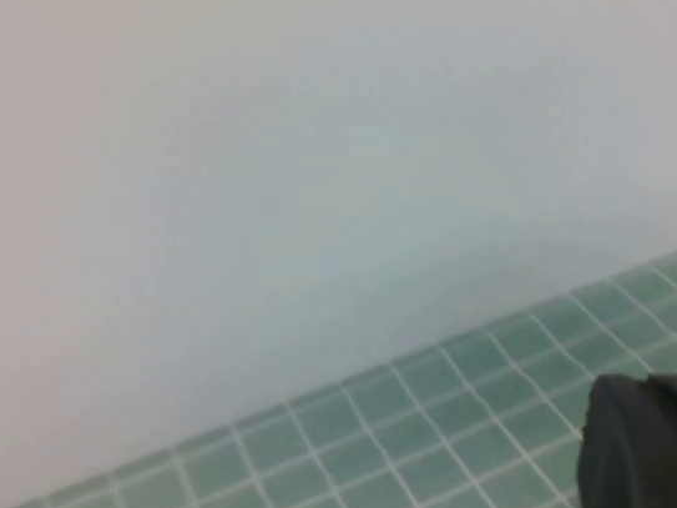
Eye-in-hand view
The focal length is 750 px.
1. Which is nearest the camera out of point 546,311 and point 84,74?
Should be point 84,74.
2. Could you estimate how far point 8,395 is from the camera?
Approximately 54.1 cm.
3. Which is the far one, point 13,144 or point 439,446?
Point 439,446 is the farther one.
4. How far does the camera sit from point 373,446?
It's about 63.5 cm away.
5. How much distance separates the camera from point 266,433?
Looks like 65.0 cm.
